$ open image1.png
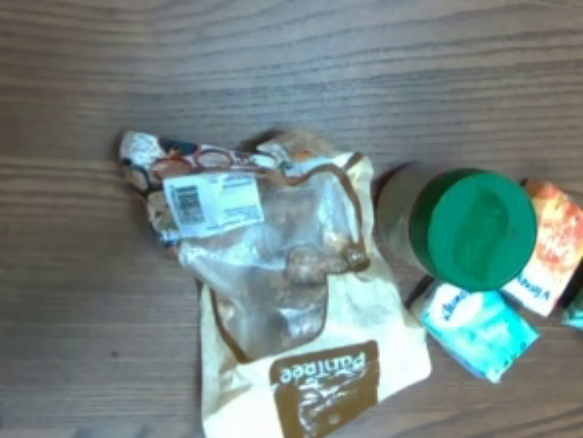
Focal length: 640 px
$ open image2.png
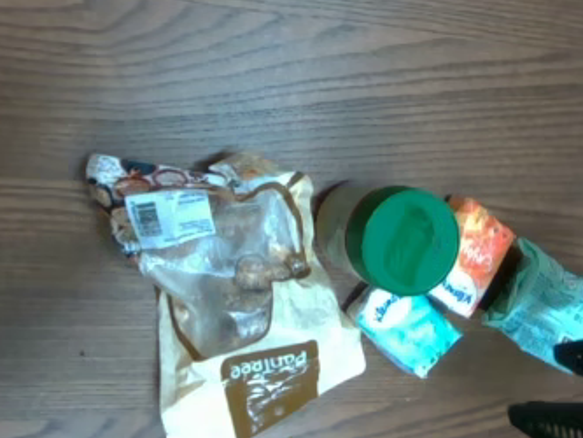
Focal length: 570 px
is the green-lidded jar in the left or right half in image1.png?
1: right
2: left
1: right
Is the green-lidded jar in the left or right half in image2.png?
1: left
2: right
2: right
